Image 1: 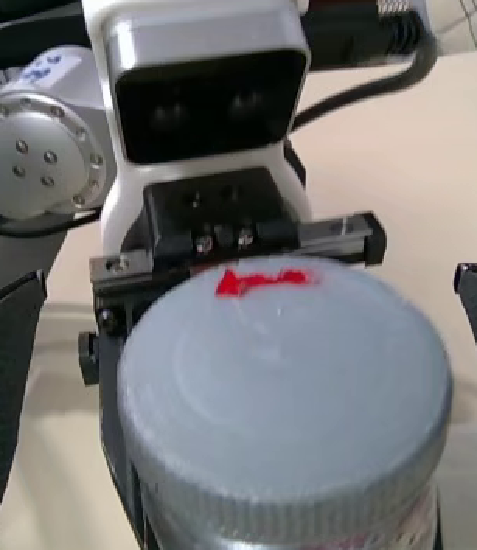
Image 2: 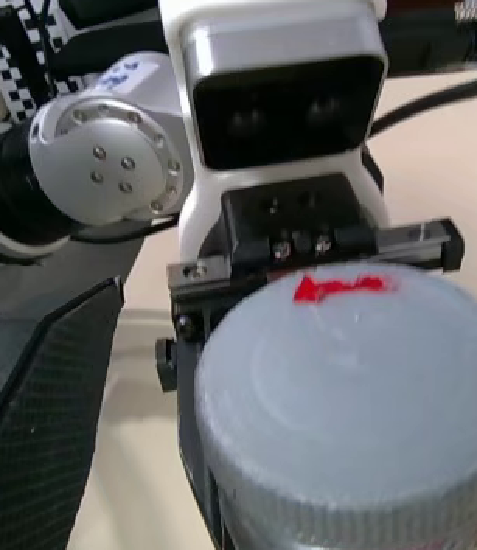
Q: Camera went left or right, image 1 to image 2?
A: left
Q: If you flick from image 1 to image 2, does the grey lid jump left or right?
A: right
